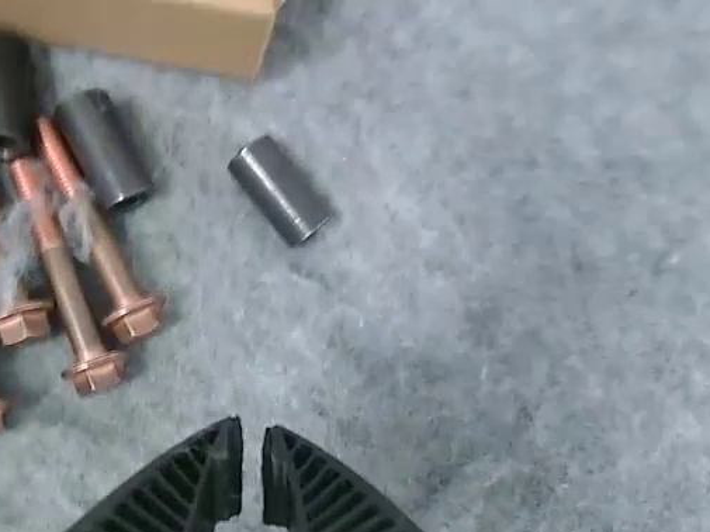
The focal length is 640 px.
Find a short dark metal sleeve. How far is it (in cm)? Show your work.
Position in the image: (266, 172)
Edge pixels: (246, 147), (314, 231)
Apparent size = √((314 − 246)² + (231 − 147)²) = 108 px
Actual size ≈ 3.7 cm
Depth = focal length × actual size / apparent size = 640 × 3.7 / 108 = 21.9 cm
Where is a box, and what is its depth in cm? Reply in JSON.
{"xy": [217, 35], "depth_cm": 20.3}
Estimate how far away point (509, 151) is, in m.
0.237
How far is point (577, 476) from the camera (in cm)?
22.6
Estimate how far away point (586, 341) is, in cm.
23.3
